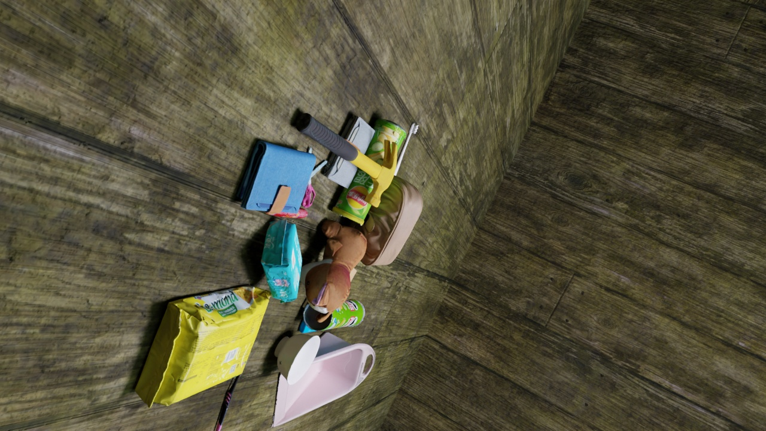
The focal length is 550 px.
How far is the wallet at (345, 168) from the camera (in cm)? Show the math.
Edges: (364, 120), (333, 181)
Physical size across the view ≈ 13.3 cm
Apparent size = √((364 − 333)² + (181 − 120)²) = 68 px
Distance = focal length × physical size / apparent size = 550 × 13.3 / 68 = 107.6 cm
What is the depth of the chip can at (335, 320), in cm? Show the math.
Edges: (302, 319), (365, 311)
Physical size across the view ≈ 15.2 cm
Apparent size = √((365 − 302)² + (319 − 311)²) = 64 px
Distance = focal length × physical size / apparent size = 550 × 15.2 / 64 = 130.6 cm
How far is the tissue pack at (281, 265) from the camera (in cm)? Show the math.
Edges: (281, 219), (281, 302)
Physical size across the view ≈ 14.4 cm
Apparent size = 302 − 219 = 83 px
Distance = focal length × physical size / apparent size = 550 × 14.4 / 83 = 95.4 cm
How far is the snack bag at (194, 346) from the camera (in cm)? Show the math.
Edges: (137, 394), (269, 292)
Physical size across the view ≈ 26.4 cm
Apparent size = √((269 − 137)² + (394 − 292)²) = 167 px
Distance = focal length × physical size / apparent size = 550 × 26.4 / 167 = 86.9 cm
